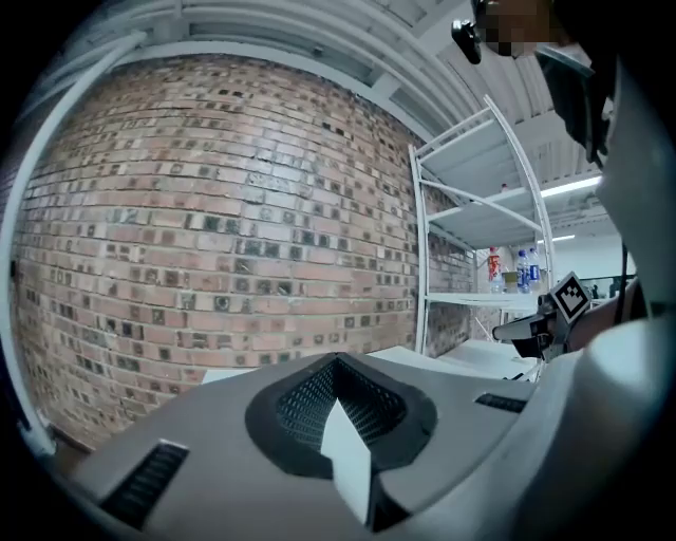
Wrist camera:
### Give the depth of the spot at 420,306 relative to the camera.
(a) 0.760 meters
(b) 0.497 meters
a

### Give the depth of the spot at 237,335 relative to the camera.
(a) 0.429 meters
(b) 0.706 meters
a

### Give the depth of the spot at 235,364 relative to the camera.
(a) 0.203 meters
(b) 1.712 meters
(c) 0.413 meters
(d) 0.841 meters
c

### Give the depth of the spot at 445,257 relative to the camera.
(a) 1.549 meters
(b) 1.017 meters
b

### Give the depth of the spot at 483,285 relative to the camera.
(a) 1.838 meters
(b) 0.896 meters
(c) 1.283 meters
c

### Give the depth of the spot at 274,253 relative to the camera.
(a) 0.172 meters
(b) 0.247 meters
(c) 0.506 meters
(d) 0.353 meters
c

